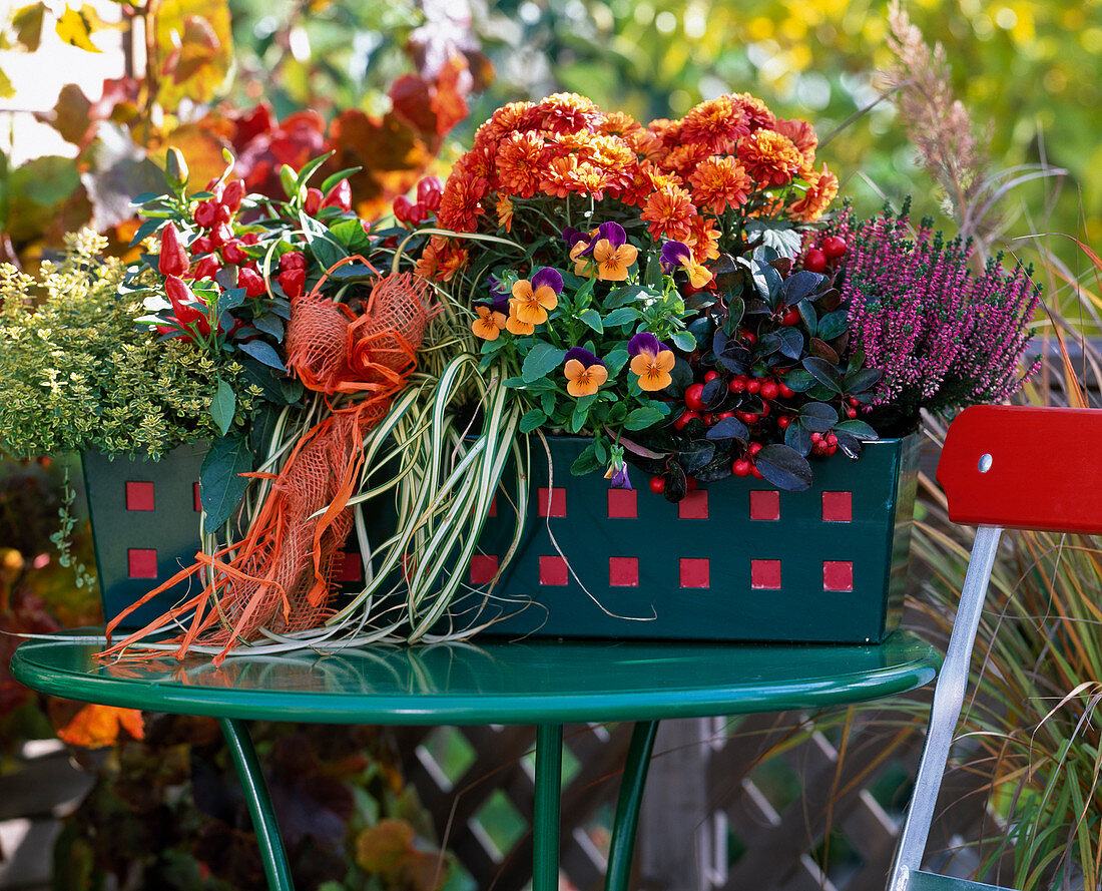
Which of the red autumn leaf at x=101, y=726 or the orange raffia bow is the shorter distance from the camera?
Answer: orange raffia bow
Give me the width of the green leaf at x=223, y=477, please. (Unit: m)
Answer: 0.035
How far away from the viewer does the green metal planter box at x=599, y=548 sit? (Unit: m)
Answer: 0.896
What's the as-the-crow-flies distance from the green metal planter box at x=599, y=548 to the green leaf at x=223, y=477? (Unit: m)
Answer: 0.274
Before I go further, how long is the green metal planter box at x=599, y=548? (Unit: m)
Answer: 0.588
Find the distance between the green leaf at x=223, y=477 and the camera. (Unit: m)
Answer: 0.868
